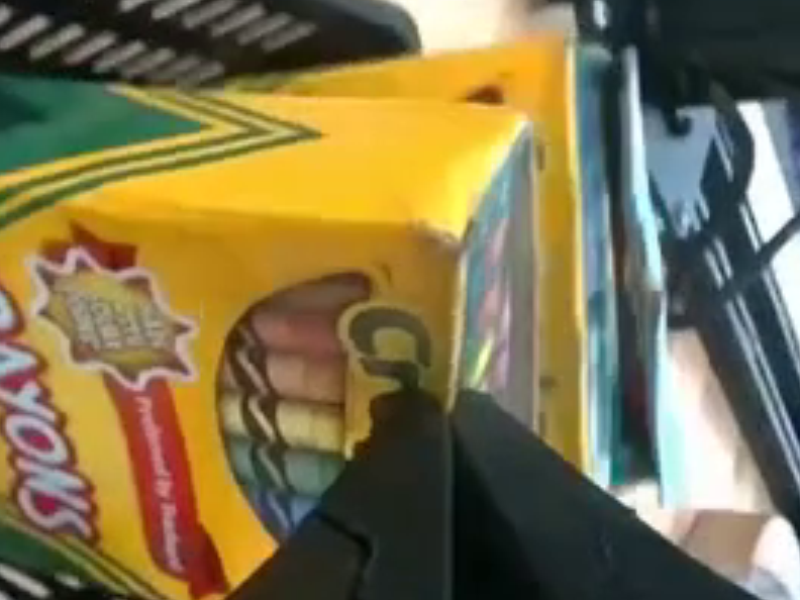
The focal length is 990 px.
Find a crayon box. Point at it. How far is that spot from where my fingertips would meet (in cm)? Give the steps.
Where the fingertips would meet: pixel (460, 429), depth ≈ 10.9 cm
Crayon box: pixel (122, 280), depth ≈ 11.3 cm
Forward = object depth - fingertip depth = 11.3 - 10.9 = 0.4 cm
Right of the fingertips ≈ -3.8 cm
Down from the fingertips ≈ -1.6 cm
Straight-line distance = √(forward² + right² + down²) = √(0.4² + (-3.8)² + (-1.6)²) = 4.1 cm
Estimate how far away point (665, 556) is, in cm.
6.9
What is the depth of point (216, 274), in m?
0.107
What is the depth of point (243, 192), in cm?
10.6
